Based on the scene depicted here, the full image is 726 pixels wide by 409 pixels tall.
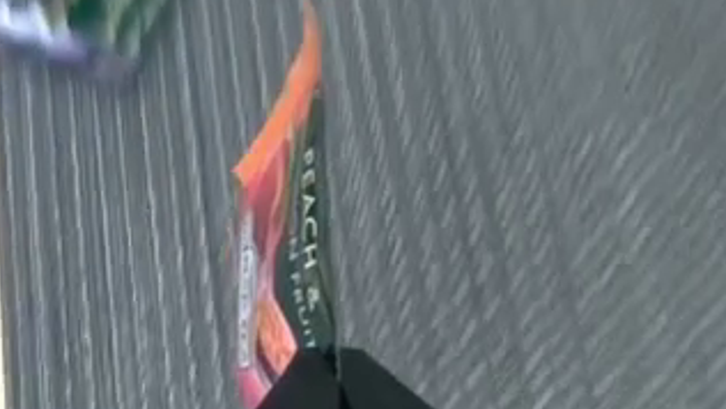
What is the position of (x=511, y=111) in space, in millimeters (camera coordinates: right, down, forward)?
(37, -23, 201)

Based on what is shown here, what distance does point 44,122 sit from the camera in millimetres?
214

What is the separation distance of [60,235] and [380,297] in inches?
3.61

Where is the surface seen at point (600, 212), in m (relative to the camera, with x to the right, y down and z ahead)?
(0.057, 0.002, 0.191)

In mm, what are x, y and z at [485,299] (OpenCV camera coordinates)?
(29, 24, 188)

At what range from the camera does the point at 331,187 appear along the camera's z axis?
0.657 ft

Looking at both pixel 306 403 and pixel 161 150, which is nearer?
pixel 306 403

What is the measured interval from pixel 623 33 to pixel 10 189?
17.2 cm

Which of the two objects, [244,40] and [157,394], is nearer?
[157,394]

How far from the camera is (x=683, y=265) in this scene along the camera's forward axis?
18.6cm

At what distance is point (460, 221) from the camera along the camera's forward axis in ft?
0.64

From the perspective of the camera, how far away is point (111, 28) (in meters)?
0.22

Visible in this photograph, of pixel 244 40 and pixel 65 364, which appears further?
pixel 244 40

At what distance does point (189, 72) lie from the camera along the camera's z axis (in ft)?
0.70

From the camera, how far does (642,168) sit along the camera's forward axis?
19.4 cm

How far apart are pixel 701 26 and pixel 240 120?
4.68 inches

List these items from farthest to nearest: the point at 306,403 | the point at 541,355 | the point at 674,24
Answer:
the point at 674,24
the point at 541,355
the point at 306,403

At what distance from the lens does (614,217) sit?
19.1 cm

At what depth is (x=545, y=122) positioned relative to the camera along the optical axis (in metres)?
0.20

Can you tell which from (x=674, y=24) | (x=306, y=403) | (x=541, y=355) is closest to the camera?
(x=306, y=403)

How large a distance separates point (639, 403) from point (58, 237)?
0.511 ft

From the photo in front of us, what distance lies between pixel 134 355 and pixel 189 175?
0.168ft

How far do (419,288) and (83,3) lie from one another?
131 millimetres
